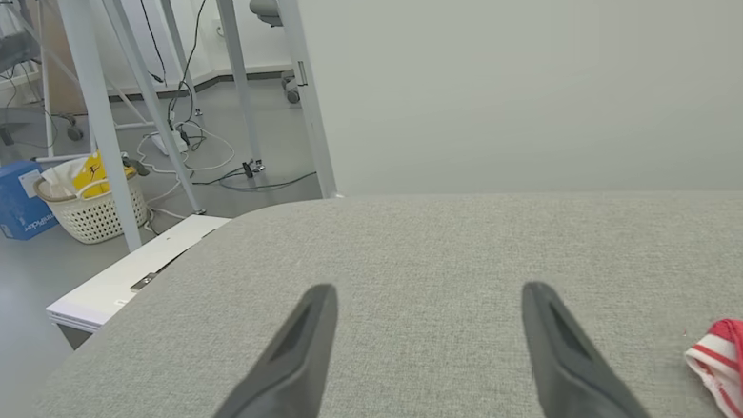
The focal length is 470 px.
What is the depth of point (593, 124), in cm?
63.5
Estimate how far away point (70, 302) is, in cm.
76.8
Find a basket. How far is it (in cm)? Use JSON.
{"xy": [88, 217], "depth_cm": 132.8}
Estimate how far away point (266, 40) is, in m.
2.844
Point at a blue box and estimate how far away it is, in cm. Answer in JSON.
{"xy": [24, 217], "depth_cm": 146.3}
